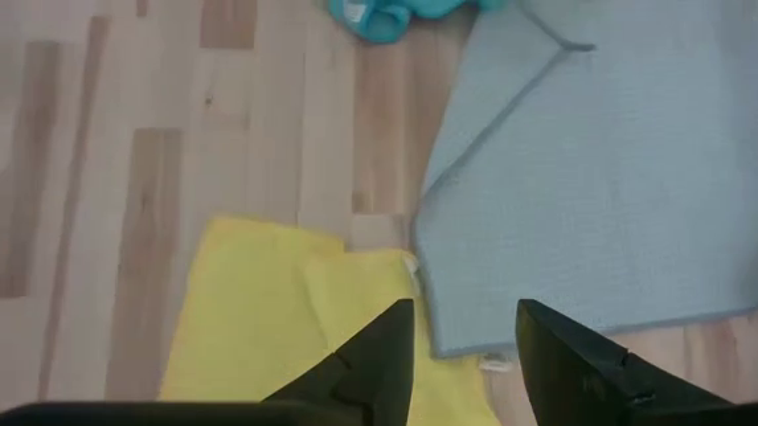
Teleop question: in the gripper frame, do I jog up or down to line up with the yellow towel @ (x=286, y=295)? down
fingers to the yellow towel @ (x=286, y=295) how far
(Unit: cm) 25.4
